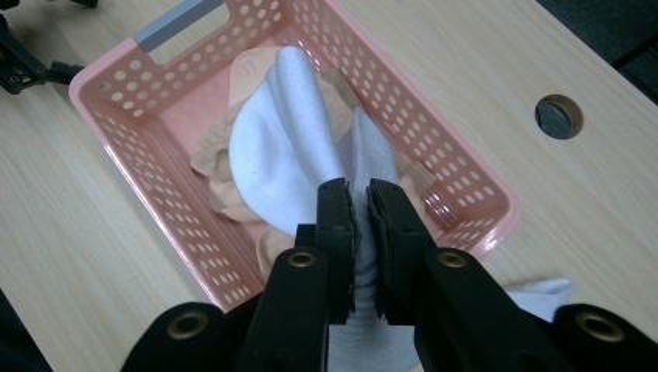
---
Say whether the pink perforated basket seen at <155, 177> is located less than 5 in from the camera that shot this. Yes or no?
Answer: no
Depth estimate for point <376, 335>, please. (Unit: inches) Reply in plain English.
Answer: In camera coordinates, point <376, 335> has a depth of 4 in.
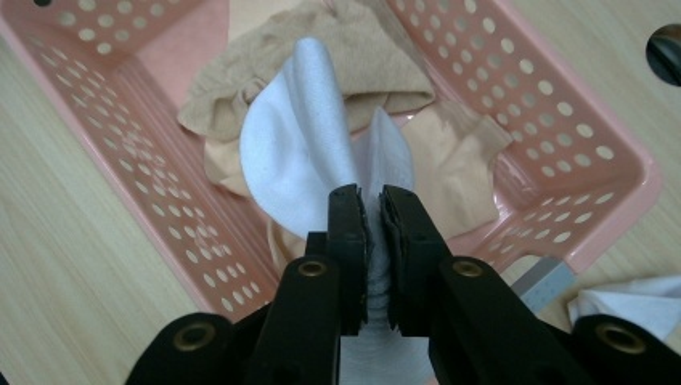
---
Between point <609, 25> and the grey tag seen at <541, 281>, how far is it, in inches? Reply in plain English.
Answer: From the grey tag seen at <541, 281> to point <609, 25> it is 9 in.
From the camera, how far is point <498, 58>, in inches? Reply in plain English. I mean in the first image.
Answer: From where the picture was taken, point <498, 58> is about 14 in away.
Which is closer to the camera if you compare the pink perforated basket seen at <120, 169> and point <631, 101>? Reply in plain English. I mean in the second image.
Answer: From the camera's viewpoint, the closer of the pink perforated basket seen at <120, 169> and point <631, 101> is the pink perforated basket seen at <120, 169>.
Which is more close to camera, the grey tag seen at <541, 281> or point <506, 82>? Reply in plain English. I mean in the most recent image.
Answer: In the comparison between the grey tag seen at <541, 281> and point <506, 82>, the closer to the camera is the grey tag seen at <541, 281>.
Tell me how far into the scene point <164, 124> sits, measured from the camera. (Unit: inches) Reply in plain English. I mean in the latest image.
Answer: The range from the camera to point <164, 124> is 10 in.
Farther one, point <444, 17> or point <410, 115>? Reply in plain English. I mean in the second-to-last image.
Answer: Looking at point <444, 17> and point <410, 115>, the one further back is point <444, 17>.
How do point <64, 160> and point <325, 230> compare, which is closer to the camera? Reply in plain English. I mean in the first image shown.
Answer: Point <64, 160> and point <325, 230> differ in depth, and the closer of them is point <325, 230>.
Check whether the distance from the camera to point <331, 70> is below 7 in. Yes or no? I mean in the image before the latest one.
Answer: no
